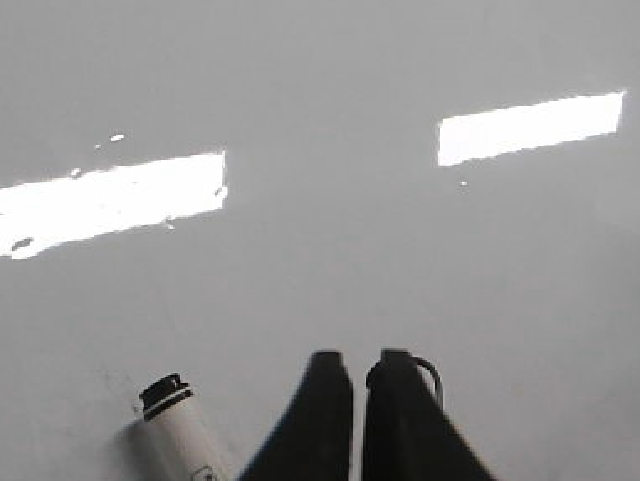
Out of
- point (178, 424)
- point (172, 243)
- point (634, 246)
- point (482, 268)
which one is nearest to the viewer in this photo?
point (178, 424)

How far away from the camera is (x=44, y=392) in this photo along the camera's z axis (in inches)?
10.18

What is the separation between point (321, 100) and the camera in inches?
14.44

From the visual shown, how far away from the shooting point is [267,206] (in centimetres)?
32.5

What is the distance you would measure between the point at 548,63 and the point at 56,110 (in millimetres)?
294

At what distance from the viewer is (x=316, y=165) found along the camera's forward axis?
1.141 ft

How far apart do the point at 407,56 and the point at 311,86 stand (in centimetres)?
7.0

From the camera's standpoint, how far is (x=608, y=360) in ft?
1.257

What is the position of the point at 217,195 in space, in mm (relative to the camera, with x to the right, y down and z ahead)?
(-39, -17, 317)

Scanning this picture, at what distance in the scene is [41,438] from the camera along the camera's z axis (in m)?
0.253

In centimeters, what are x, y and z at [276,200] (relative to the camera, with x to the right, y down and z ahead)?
(-1.7, -1.6, 32.8)

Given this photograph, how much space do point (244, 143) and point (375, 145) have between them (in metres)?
0.066

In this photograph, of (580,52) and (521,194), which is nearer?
(521,194)

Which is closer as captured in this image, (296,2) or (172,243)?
(172,243)

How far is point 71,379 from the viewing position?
264mm

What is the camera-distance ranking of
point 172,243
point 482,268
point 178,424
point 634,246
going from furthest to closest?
1. point 634,246
2. point 482,268
3. point 172,243
4. point 178,424

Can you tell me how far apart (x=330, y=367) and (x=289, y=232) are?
218mm

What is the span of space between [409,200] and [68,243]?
0.489 feet

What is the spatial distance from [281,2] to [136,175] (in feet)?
0.421

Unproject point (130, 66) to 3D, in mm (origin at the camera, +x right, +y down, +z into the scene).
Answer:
(-74, -68, 325)

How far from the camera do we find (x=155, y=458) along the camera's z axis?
0.266m

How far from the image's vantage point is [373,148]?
36.8 cm

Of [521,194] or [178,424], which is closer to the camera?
[178,424]
